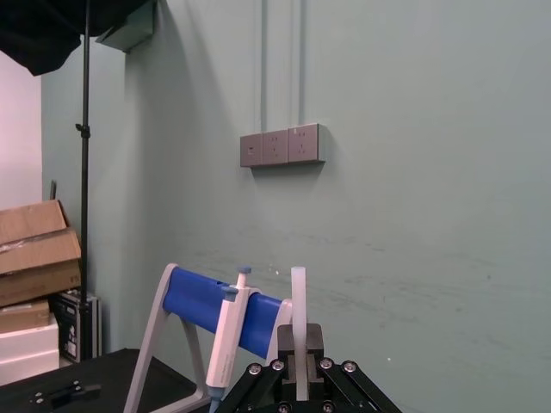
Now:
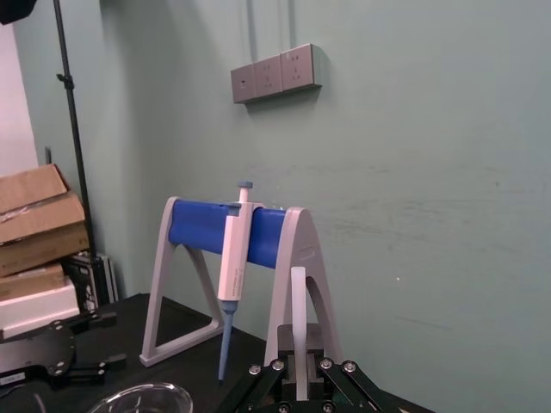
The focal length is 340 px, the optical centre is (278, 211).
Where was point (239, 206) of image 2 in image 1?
[236, 291]
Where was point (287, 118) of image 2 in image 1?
[290, 187]
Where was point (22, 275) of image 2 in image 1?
[7, 310]
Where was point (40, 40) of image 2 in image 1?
[64, 83]
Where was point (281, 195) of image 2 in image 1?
[279, 259]
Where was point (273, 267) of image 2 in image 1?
[264, 357]
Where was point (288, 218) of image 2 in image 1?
[283, 311]
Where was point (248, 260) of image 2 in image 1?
[240, 345]
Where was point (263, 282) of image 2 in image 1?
hidden
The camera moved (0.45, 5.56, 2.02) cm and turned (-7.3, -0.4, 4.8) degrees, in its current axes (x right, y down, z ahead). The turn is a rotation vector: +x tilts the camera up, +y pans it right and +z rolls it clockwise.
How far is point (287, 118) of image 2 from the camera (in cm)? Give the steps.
In image 1: (290, 187)
Lens distortion: small
Without the rotation = (290, 187) rotated by (7.3, 0.4, -4.8) degrees = (289, 142)
Disparity in y = 142 - 118 = 24 px
Pixels from centre = 142 - 211 = -69 px
Depth = (focal length * move down - pixels from centre * move ahead) / disparity = (340 * 5.56 - (-69) * 2.02) / 24 = (1890.4 - (-139.38)) / 24 = 2029.78 / 24 = 84.6 cm
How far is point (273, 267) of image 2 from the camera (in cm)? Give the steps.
In image 1: (264, 357)
Lens distortion: small
Without the rotation = (264, 357) rotated by (7.3, 0.4, -4.8) degrees = (277, 309)
Disparity in y = 309 - 267 = 42 px
Pixels from centre = 309 - 211 = 98 px
Depth = (focal length * move down - pixels from centre * move ahead) / disparity = (340 * 5.56 - 98 * 2.02) / 42 = (1890.4 - 197.96) / 42 = 1692.44 / 42 = 40.3 cm
